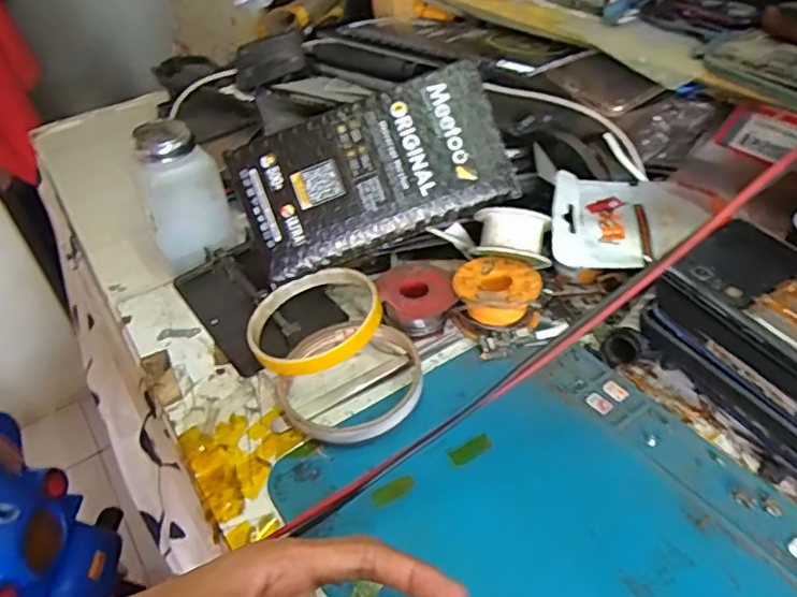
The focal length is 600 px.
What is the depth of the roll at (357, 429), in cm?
35.0
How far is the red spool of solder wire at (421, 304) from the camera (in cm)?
39.0
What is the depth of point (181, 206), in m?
0.40
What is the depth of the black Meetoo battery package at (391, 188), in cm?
39.1
